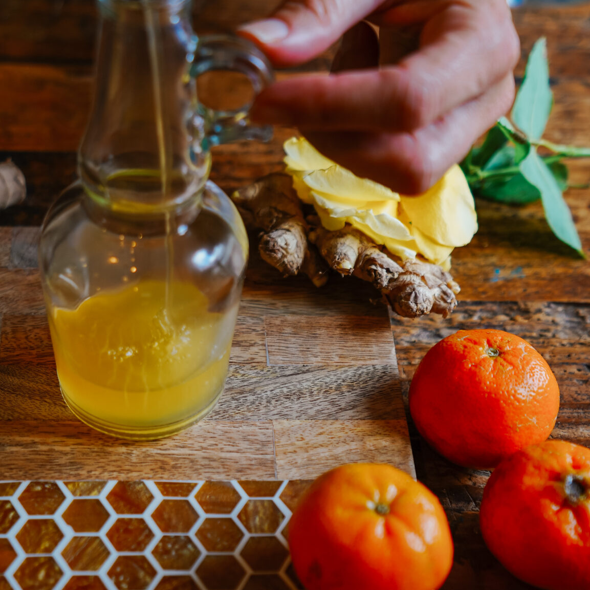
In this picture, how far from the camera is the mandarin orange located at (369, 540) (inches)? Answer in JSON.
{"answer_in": 19.7}
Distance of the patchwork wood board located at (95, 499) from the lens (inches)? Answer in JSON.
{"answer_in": 22.2}
